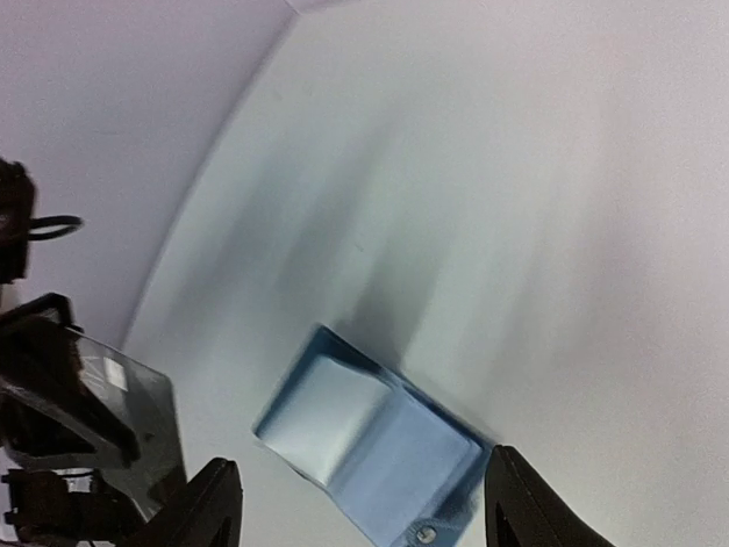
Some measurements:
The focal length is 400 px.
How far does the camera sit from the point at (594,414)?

18.5 cm

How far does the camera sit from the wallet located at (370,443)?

24.2 cm

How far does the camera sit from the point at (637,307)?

18.9 cm

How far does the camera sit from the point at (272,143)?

42.3 cm

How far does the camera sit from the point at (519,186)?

25.2 cm

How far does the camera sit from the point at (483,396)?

22.3 cm

